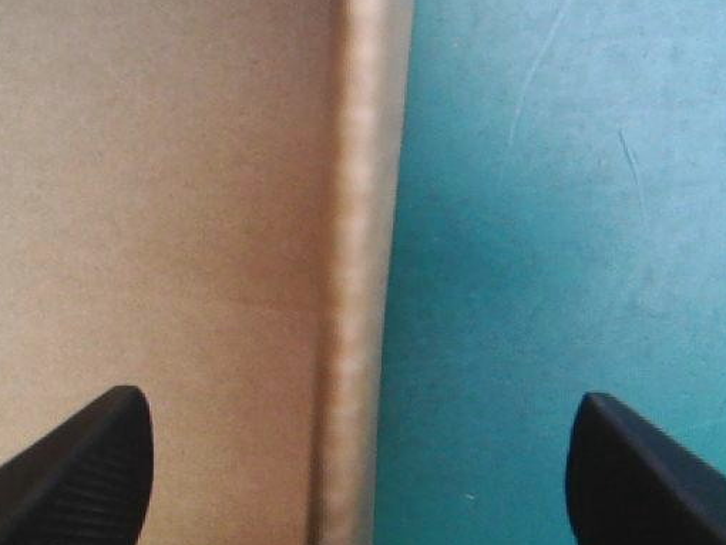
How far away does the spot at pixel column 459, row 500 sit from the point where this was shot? 18.9 cm.
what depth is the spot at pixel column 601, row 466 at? 10.9 cm.
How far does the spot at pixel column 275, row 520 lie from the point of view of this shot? 19.3 cm.
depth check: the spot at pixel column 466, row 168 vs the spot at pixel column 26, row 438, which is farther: The spot at pixel column 26, row 438.
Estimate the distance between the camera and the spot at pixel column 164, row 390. 18.3 cm.
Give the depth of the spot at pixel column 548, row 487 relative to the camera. 18.6 cm.
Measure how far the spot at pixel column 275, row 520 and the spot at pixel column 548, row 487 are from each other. 7.3 cm.
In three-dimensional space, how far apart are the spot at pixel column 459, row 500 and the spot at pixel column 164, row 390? 8.3 cm.
